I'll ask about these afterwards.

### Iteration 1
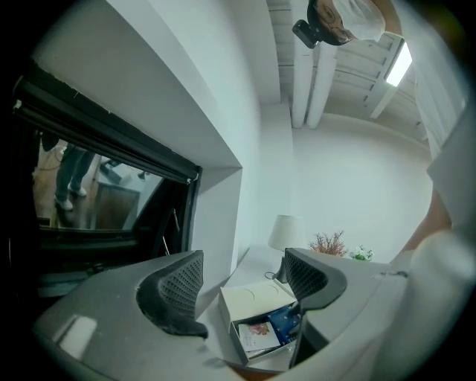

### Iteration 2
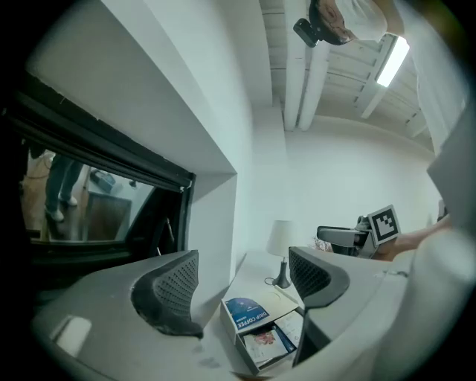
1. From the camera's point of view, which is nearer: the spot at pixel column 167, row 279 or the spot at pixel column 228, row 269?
spot at pixel column 167, row 279
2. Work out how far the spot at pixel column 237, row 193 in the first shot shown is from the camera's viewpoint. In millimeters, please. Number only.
618
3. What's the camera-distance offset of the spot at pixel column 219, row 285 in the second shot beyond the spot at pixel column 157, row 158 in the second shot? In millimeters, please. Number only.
103
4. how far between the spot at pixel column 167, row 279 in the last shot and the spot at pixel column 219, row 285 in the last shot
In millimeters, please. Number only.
661
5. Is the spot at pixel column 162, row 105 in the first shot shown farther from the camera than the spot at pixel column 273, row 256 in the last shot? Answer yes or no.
No
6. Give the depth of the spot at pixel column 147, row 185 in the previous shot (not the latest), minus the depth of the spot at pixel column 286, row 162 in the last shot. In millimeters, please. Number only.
-438
